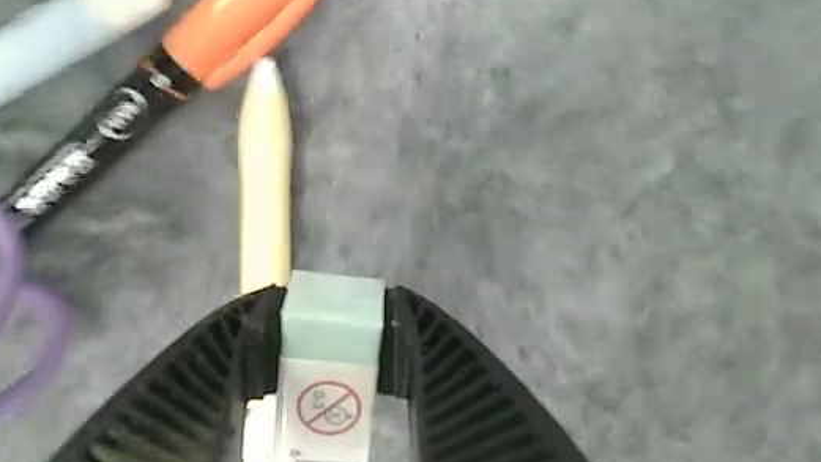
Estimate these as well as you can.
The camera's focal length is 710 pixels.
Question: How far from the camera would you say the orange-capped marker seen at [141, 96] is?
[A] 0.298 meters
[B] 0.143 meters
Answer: B

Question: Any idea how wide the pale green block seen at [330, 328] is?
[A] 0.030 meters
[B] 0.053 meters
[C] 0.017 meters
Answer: C

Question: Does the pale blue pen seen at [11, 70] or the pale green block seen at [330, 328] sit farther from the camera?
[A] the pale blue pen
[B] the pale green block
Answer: A

